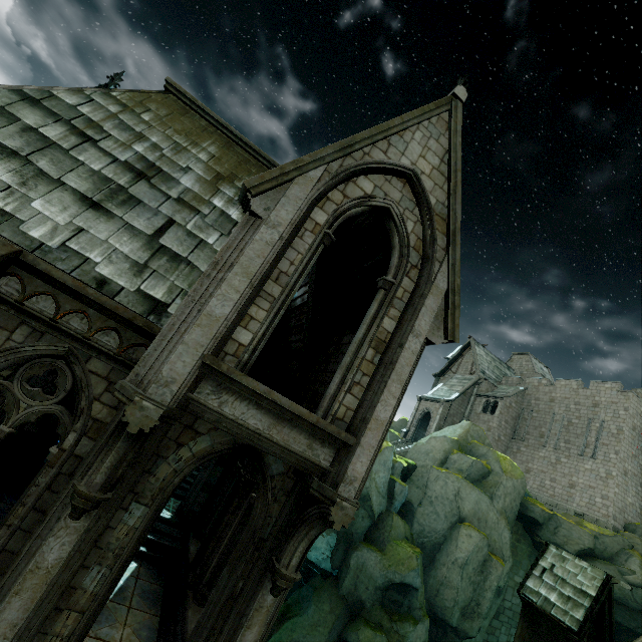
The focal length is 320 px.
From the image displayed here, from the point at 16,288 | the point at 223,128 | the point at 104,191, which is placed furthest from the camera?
the point at 223,128

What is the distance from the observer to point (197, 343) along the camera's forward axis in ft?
17.1

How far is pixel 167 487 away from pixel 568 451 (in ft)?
117

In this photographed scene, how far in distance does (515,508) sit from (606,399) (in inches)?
598

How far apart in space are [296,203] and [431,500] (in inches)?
955

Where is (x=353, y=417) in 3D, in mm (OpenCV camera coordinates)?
(637, 1891, 6270)

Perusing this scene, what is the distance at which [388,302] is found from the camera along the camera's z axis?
694 cm

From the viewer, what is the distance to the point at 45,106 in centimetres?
679

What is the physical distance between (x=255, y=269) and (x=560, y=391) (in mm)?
38378

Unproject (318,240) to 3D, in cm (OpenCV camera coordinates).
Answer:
(-5, -163, 649)

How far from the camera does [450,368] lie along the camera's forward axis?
4462cm

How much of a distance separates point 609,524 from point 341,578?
20.3 m

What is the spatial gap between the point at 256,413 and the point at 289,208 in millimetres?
3824

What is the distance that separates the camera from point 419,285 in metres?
7.19

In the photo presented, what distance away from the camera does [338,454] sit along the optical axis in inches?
239

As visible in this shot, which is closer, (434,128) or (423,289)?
(423,289)

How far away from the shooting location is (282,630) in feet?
61.9

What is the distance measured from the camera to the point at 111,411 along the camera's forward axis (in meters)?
5.80

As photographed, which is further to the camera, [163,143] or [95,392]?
[163,143]

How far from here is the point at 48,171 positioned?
244 inches

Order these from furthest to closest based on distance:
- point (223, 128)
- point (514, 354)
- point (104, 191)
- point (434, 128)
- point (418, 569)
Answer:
point (514, 354) > point (418, 569) > point (223, 128) > point (434, 128) > point (104, 191)

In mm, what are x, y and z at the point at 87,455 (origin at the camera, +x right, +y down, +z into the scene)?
(-3996, 2312, 5500)
